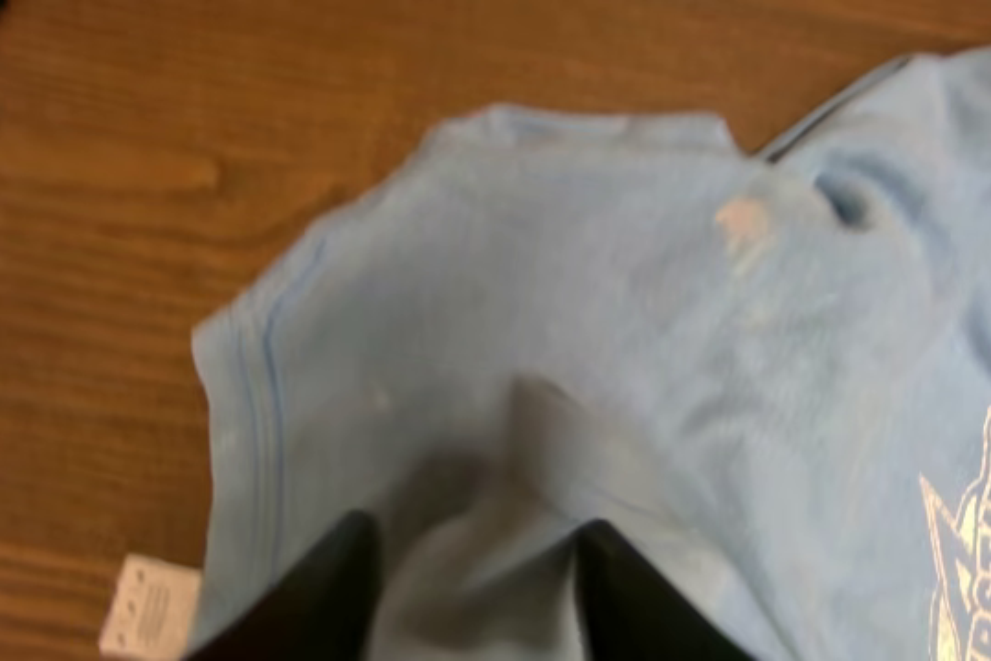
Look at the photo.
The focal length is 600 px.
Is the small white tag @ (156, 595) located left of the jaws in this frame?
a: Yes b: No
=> a
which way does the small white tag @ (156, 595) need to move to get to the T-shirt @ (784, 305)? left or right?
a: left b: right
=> b
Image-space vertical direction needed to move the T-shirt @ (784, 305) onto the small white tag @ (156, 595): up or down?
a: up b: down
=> b
